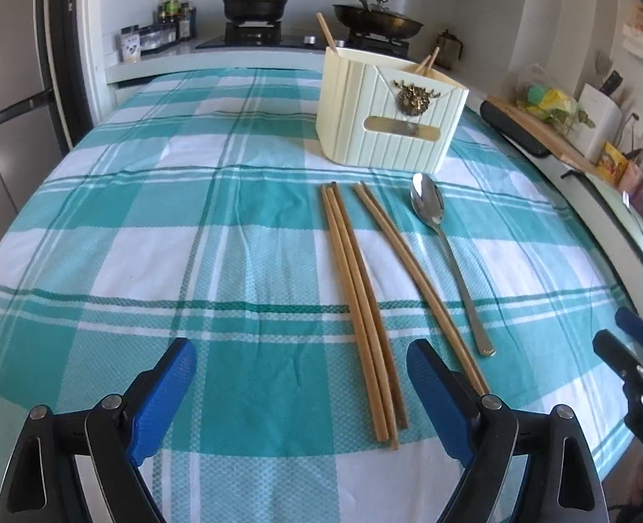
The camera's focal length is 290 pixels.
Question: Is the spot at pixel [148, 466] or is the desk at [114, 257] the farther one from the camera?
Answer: The desk at [114, 257], I'd say.

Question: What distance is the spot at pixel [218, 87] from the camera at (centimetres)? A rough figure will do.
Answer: The camera is 49 cm from the spot at pixel [218, 87].

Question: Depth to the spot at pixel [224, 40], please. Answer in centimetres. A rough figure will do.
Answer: Roughly 70 cm from the viewpoint.

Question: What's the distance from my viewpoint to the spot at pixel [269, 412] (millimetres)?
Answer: Somewhere near 143 mm.

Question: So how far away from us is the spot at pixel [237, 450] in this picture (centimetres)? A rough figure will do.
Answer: The spot at pixel [237, 450] sits about 12 cm away.

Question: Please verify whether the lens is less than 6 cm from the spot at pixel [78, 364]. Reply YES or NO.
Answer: NO.

